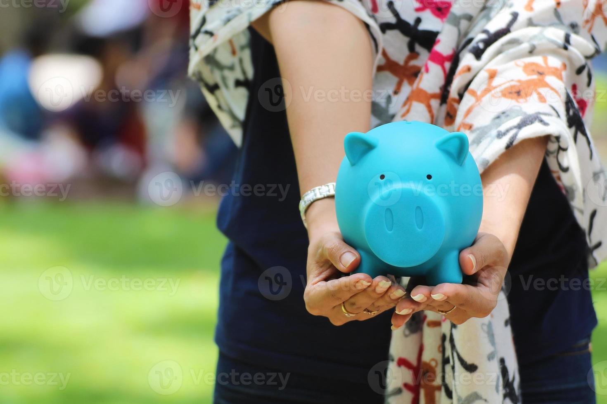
The navy blue top located at (282, 263) is how far from the camera?
1107 mm

Quick sanity check: the surface at (382, 182) more than 2000 mm out from the camera? Return a boolean.
false

Tell me the distance from the viewpoint to the surface at (304, 118).
991 mm

The blue piggy bank located at (409, 200): less than 700 mm from camera? Return a boolean.
false

Please report the distance between the lens and the surface at (297, 257).
1102 mm

